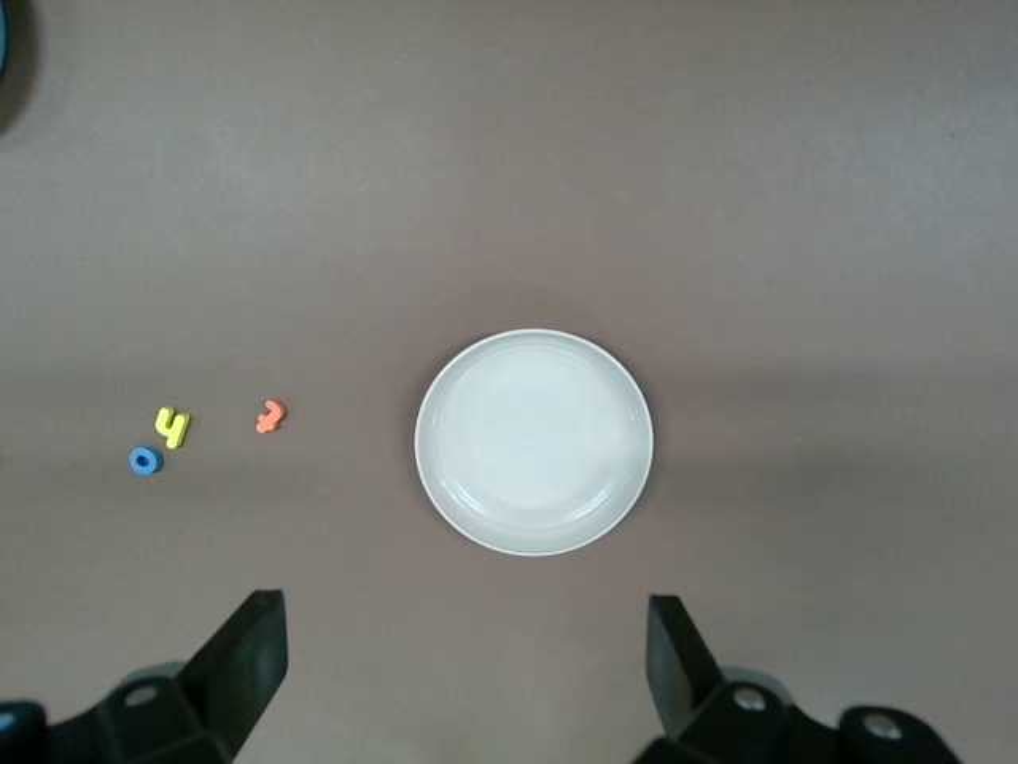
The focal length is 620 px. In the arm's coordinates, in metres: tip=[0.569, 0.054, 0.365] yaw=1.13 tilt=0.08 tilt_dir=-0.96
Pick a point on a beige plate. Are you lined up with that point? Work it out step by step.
Beige plate: pixel (535, 441)
Where the gripper would land: (513, 374)
Error right in the picture ~ 0.018 m
Error up in the picture ~ -0.059 m
Picture right, in the arm's axes = (cos(yaw), sin(yaw)) = (cos(1.13), sin(1.13)) = (0.427, 0.904)
Picture up, in the arm's axes = (-sin(yaw), cos(yaw)) = (-0.904, 0.427)
Move = error right * picture right + error up * picture up = 0.018 * (0.427, 0.904) + (-0.059) * (-0.904, 0.427) = (0.061, -0.009) m
Target = tip + move = (0.569, 0.054) + (0.061, -0.009) = (0.630, 0.045) m
Length of the move = sqrt(0.061**2 + (-0.009)**2) = 0.062 m
Lined up (within 0.02 m)? 0.062 >= 0.02, so no
